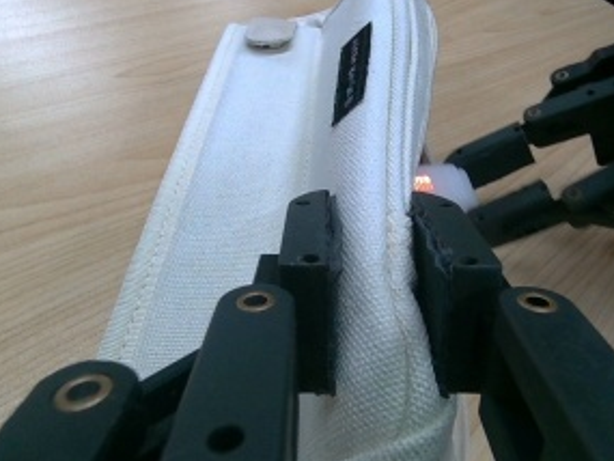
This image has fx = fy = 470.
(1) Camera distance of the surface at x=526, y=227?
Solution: Estimated at 188 mm.
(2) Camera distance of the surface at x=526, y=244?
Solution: Estimated at 228 mm.
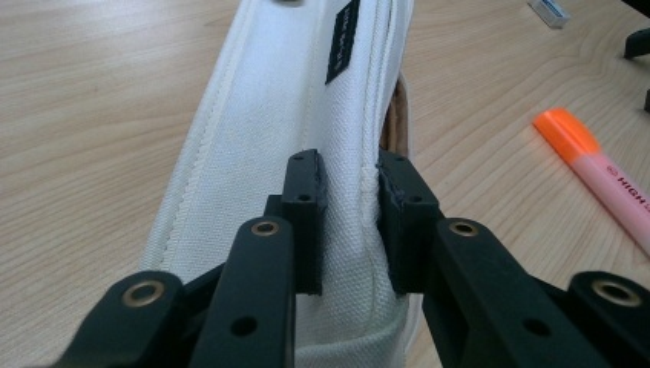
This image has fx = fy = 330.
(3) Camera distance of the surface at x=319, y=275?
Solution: Estimated at 91 mm.
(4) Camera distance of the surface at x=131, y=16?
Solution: Estimated at 216 mm.
